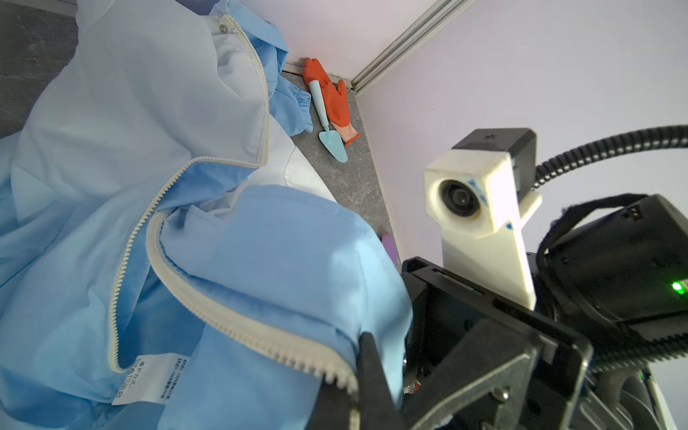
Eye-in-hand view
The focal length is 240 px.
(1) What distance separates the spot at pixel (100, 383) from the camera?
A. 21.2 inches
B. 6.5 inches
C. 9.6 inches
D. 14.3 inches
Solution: C
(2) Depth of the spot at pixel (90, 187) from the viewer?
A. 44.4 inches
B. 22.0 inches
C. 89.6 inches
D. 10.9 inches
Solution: D
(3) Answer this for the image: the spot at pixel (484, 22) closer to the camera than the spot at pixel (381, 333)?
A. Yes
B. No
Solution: B
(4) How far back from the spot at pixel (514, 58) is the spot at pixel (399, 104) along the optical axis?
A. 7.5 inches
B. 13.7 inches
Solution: A
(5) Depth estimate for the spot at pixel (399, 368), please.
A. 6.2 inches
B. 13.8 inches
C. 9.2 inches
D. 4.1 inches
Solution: D
